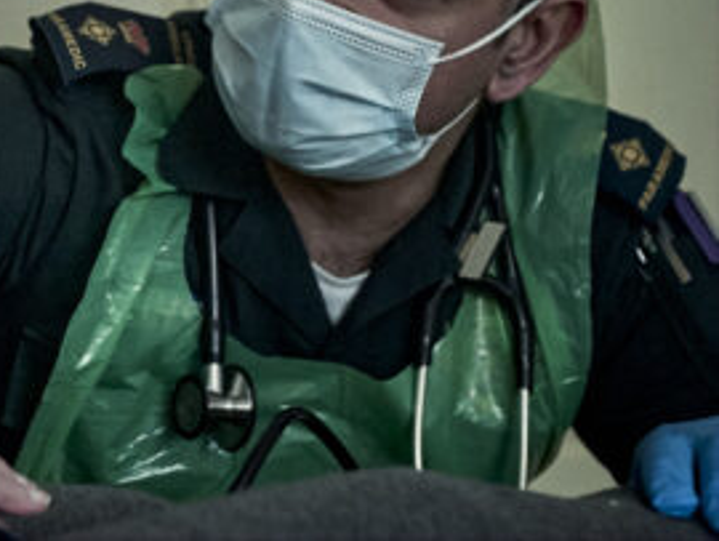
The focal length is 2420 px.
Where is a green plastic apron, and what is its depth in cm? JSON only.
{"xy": [355, 403], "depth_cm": 129.9}
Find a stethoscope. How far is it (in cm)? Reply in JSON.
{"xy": [235, 387], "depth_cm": 124.7}
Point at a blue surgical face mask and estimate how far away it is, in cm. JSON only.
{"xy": [323, 78], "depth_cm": 128.5}
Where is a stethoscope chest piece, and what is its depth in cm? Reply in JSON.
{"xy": [217, 406], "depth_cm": 123.1}
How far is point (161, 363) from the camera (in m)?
1.27
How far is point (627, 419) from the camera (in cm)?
137.8
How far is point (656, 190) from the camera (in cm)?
136.5
